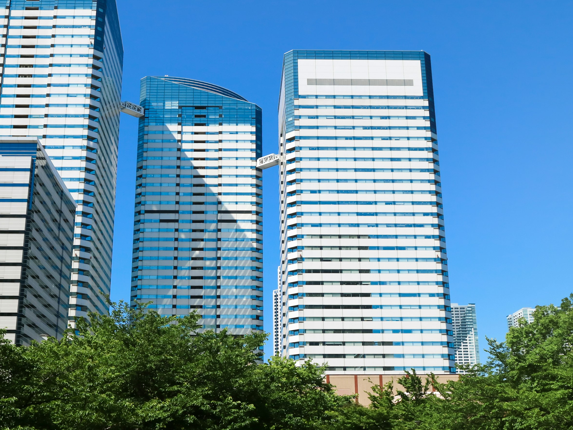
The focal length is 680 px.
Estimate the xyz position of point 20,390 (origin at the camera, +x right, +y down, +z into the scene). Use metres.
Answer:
(-13.31, 8.74, 33.47)

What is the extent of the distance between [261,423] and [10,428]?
18877mm

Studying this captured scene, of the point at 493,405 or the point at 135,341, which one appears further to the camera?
the point at 493,405

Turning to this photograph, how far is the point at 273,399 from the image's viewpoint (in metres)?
46.0

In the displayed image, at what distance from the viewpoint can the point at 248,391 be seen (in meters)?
44.6

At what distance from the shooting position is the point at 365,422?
6057 centimetres

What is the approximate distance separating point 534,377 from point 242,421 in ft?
71.7

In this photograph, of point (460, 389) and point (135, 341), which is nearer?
point (135, 341)

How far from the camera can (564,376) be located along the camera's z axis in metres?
42.2

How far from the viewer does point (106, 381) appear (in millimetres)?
40492

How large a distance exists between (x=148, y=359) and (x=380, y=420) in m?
27.7

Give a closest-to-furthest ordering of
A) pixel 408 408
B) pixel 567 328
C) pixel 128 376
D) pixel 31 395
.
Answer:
pixel 31 395 → pixel 128 376 → pixel 567 328 → pixel 408 408

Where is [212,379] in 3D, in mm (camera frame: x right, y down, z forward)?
(-4611, 10100, 41931)

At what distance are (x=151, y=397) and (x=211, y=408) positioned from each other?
3.97 m

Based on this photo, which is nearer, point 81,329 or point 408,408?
point 81,329

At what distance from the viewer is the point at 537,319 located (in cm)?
5375

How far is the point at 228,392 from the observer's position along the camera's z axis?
142 feet

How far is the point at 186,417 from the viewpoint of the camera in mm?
39548

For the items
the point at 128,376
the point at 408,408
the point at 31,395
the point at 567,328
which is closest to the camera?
the point at 31,395

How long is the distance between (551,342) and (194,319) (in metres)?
24.9

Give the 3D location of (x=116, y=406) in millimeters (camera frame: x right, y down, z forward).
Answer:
(-9618, 10794, 38164)

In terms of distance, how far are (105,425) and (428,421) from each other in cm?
3341

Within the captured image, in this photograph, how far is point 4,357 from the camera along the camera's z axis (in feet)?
110
